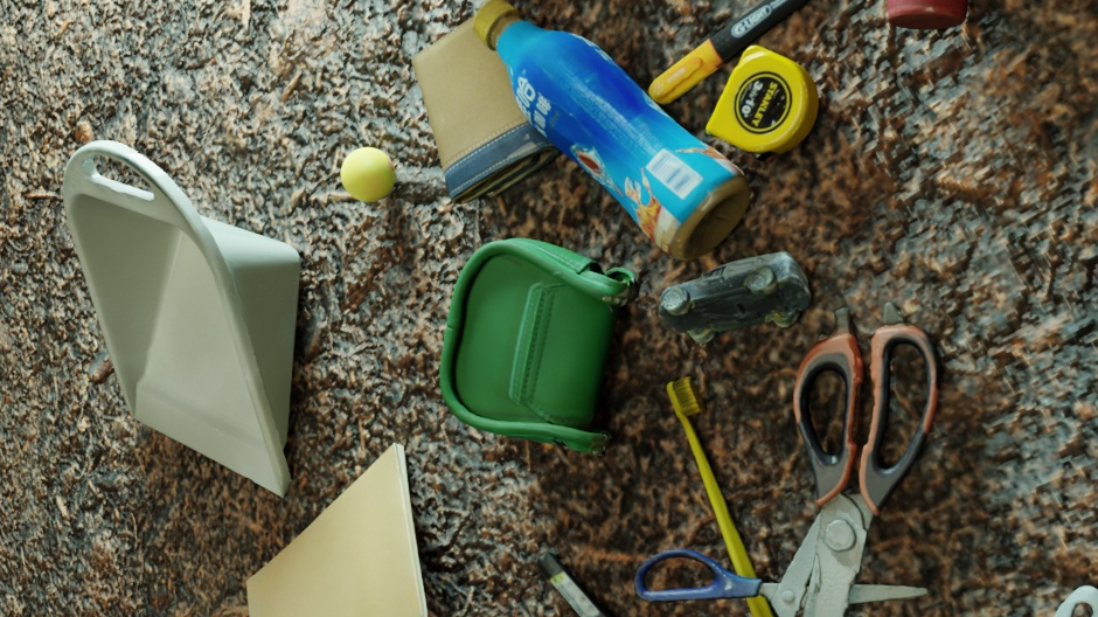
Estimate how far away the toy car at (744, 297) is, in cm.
63.3
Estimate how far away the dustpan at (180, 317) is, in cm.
86.6
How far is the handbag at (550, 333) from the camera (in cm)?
69.4
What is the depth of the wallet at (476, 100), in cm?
74.3
